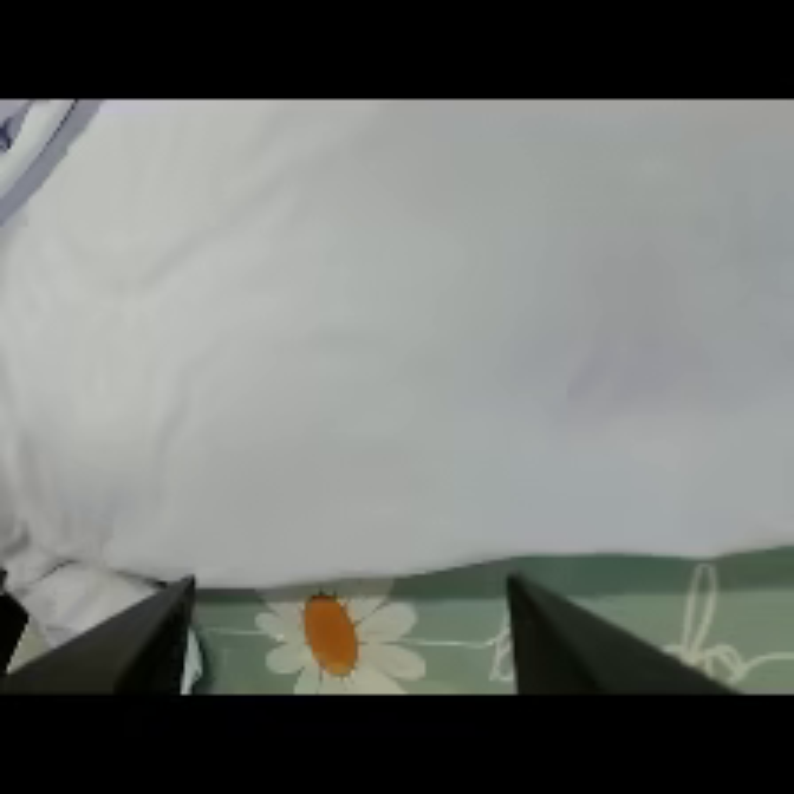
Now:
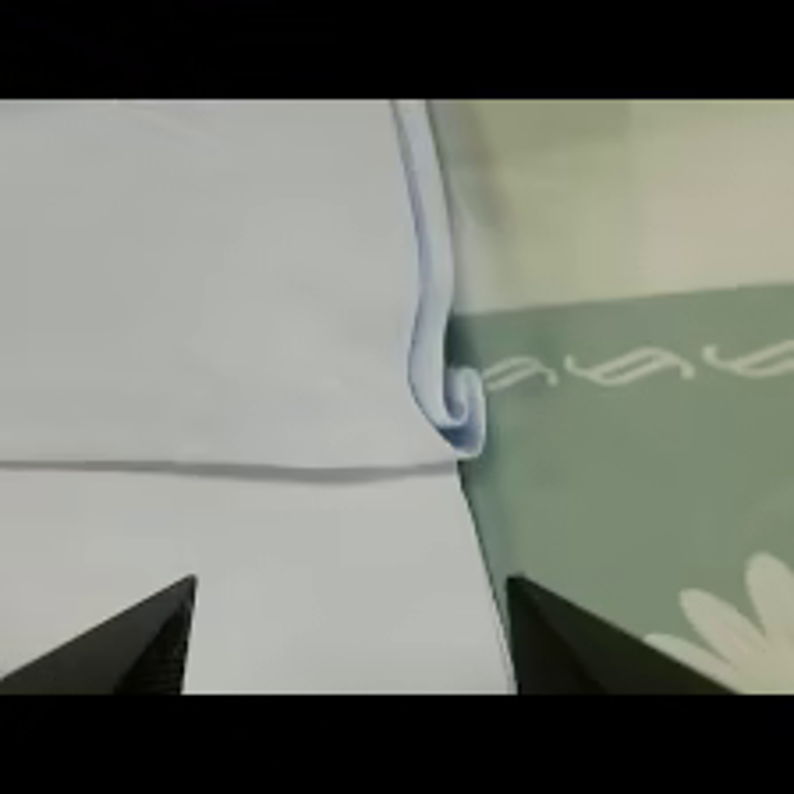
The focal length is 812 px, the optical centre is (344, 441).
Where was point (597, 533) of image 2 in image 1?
out of view
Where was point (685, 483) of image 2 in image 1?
out of view
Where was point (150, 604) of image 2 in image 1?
on the gripper
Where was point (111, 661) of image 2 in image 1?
on the gripper
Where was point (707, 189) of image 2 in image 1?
out of view
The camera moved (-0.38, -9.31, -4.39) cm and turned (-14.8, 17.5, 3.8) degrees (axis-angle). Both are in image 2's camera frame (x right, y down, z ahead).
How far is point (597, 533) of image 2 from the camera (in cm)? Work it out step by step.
Match in image 1: out of view, so can't triangulate
Depth ≈ 25.4 cm
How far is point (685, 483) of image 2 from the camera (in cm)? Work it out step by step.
Match in image 1: out of view, so can't triangulate
Depth ≈ 23.2 cm
